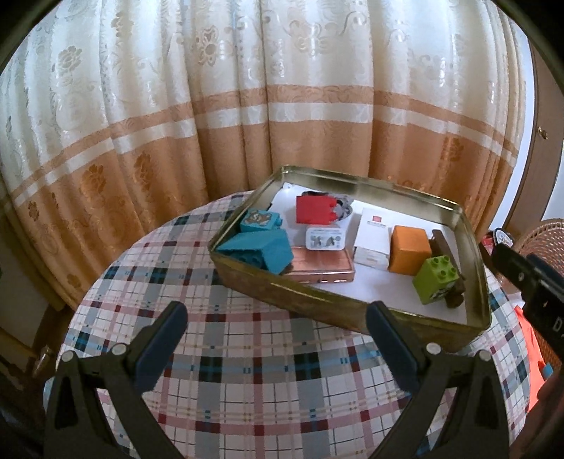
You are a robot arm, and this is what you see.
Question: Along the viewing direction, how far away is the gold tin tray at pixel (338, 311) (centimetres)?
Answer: Around 16.5 centimetres.

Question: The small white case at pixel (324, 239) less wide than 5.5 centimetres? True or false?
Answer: true

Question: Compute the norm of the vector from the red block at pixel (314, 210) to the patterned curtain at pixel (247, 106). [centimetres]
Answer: They're about 22.9 centimetres apart.

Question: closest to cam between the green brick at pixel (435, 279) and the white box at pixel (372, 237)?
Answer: The nearer one is the green brick.

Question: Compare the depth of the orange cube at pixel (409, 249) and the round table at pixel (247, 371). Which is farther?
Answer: The orange cube.

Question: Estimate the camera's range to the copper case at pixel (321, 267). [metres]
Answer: 0.210 metres, roughly.

